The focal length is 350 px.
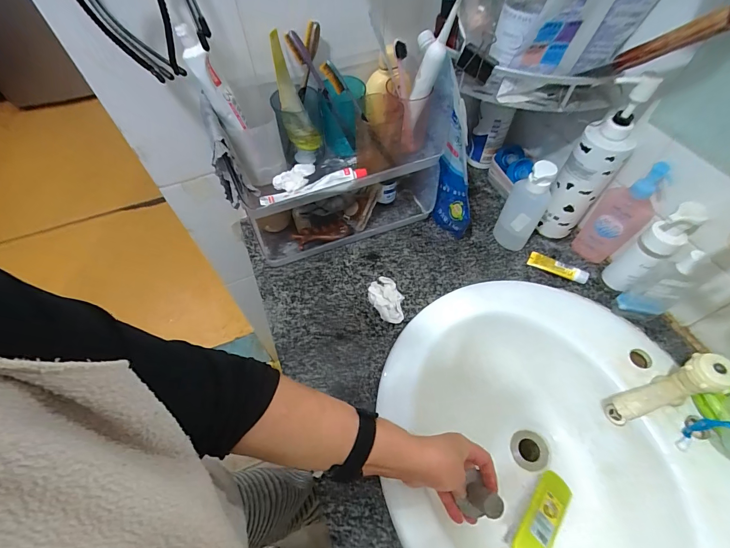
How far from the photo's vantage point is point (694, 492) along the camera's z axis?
0.422 m

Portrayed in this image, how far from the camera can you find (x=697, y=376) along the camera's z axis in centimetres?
41.1

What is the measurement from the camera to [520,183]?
1.805ft

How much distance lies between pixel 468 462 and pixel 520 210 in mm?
376

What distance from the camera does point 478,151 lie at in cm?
70.7

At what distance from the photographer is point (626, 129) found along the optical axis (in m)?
0.483

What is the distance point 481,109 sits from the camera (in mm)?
626

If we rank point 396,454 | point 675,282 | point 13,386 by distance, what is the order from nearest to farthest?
point 13,386 → point 396,454 → point 675,282

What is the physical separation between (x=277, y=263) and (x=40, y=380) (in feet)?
1.540

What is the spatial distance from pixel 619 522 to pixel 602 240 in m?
0.408

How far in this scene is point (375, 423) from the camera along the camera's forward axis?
1.208 ft

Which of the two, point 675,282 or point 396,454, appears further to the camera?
point 675,282

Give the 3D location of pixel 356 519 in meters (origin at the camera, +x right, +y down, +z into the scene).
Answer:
(-0.011, 0.293, 0.414)

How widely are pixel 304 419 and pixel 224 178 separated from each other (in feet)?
1.049

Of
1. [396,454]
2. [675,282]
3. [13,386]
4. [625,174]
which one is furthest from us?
[625,174]

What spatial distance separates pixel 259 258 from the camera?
2.038 feet

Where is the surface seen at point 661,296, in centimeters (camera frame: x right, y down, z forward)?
(42.6, 3.3, 49.6)

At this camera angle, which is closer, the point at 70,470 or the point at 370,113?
the point at 70,470

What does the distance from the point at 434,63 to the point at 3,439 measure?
1.760ft

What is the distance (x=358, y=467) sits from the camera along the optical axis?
1.184 feet

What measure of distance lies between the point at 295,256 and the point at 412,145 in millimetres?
279

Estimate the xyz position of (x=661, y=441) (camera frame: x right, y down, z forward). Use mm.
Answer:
(379, 214, 441)

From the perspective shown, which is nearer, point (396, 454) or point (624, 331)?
point (396, 454)
